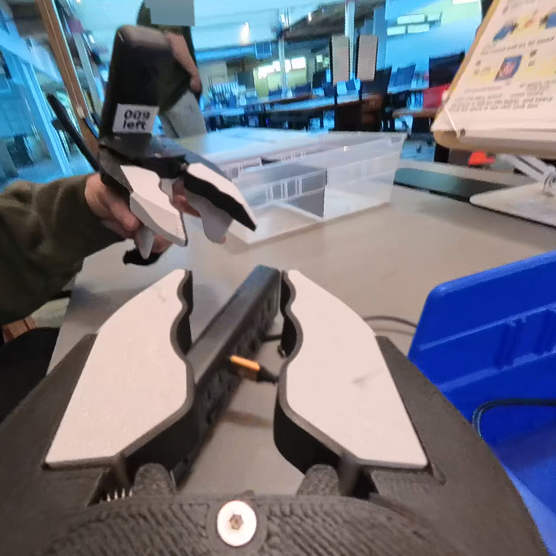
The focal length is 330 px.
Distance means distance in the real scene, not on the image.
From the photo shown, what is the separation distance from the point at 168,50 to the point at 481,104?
0.39 meters

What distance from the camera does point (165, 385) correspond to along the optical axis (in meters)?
0.07

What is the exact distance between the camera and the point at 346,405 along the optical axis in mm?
74

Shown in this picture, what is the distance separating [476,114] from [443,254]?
0.20 m

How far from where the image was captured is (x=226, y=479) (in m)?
0.17

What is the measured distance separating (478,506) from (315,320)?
0.178 ft

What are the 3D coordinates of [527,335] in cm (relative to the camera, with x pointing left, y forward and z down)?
(-11.3, 16.8, 2.8)

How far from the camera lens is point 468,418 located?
177mm

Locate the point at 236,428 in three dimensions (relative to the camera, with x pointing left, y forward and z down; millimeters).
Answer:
(28, 202, 96)

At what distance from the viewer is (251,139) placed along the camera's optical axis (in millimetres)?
1357

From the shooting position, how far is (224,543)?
0.05 metres

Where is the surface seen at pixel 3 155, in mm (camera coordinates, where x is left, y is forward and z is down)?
(4120, 4502, -1828)

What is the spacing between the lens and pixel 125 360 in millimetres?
78

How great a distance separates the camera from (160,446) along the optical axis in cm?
6.4

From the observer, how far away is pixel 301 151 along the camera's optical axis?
68.0 cm

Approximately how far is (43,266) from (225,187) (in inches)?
8.35

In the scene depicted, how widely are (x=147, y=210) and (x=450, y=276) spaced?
0.29 meters
